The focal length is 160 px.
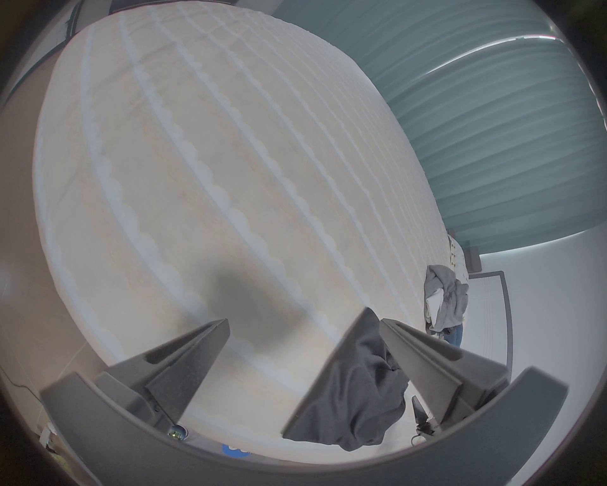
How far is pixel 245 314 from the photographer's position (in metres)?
0.14

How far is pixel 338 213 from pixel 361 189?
98mm

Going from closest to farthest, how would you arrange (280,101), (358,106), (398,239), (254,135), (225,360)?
(225,360) → (254,135) → (280,101) → (398,239) → (358,106)

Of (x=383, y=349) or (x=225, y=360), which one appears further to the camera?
(x=383, y=349)

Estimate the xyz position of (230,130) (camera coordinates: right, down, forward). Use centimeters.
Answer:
(-8.2, -12.8, 15.6)

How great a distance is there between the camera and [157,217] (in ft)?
0.34

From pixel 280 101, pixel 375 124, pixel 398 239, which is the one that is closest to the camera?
pixel 280 101

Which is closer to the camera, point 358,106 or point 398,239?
point 398,239

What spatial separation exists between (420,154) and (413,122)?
0.27m

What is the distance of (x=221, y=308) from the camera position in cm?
12.4

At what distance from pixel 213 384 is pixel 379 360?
0.789ft

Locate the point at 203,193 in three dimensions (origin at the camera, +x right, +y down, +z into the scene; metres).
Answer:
(-0.089, -0.045, 0.131)

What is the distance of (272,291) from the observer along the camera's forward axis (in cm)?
15.6

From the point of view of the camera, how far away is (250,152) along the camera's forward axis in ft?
0.55

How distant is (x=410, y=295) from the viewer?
1.174 feet

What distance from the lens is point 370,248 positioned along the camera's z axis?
0.27 meters

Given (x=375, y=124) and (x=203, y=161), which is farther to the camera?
(x=375, y=124)

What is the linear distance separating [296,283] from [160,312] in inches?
5.04

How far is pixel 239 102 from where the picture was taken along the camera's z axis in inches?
6.58

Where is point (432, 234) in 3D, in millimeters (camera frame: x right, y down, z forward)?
(606, -38, 644)

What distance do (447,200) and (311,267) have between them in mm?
1667

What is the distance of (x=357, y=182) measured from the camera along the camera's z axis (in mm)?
288

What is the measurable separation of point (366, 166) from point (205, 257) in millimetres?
349
